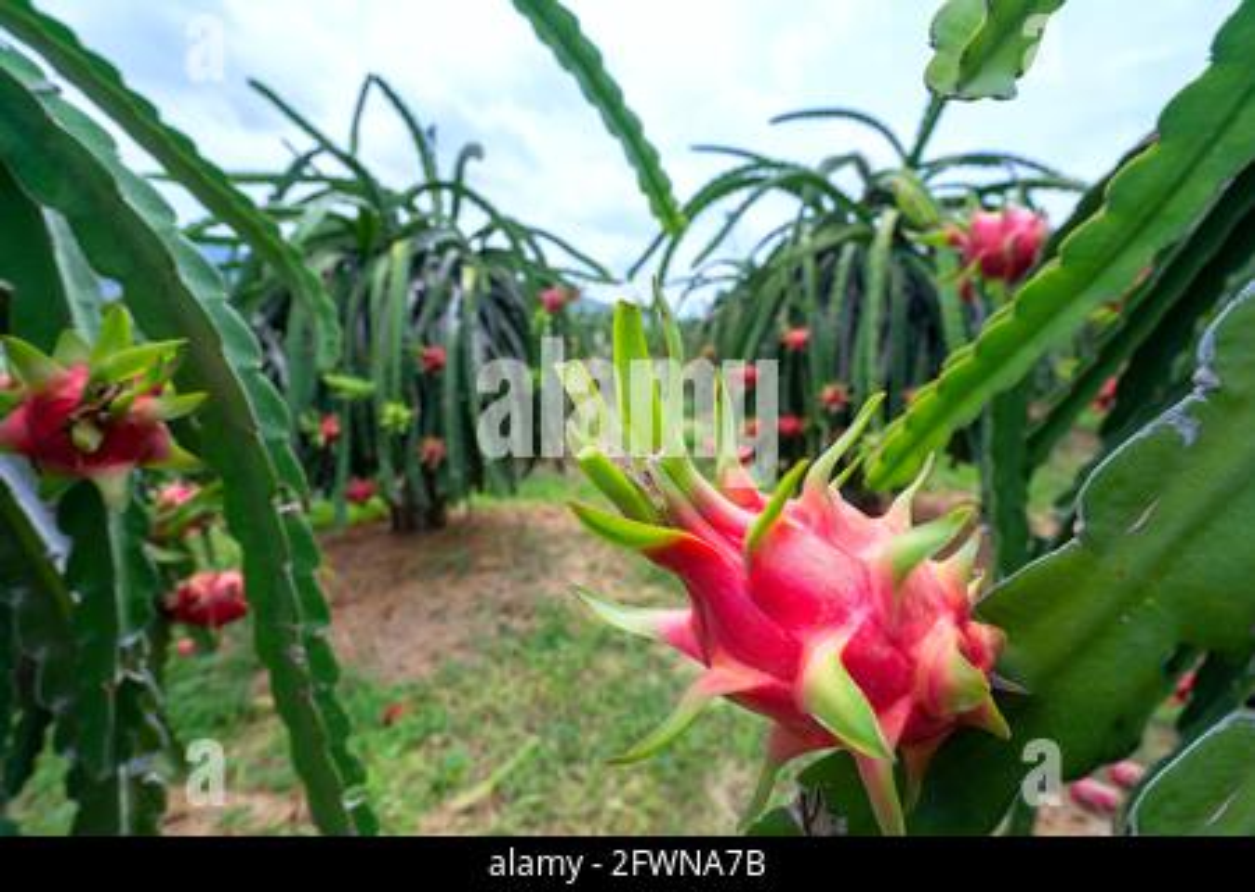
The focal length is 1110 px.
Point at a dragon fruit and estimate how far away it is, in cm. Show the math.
Location: (790, 595)
Edges: (561, 372), (1002, 734)
Size in pixels = √((1002 - 561)² + (734 - 372)²) = 571 px
Physical size ≈ 16.0 cm
Depth = focal length · physical size / size in pixels = 1110 · 16.0 / 571 = 31.1 cm
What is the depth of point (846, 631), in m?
0.305
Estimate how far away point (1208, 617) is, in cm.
32.8
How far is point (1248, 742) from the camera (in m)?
0.313
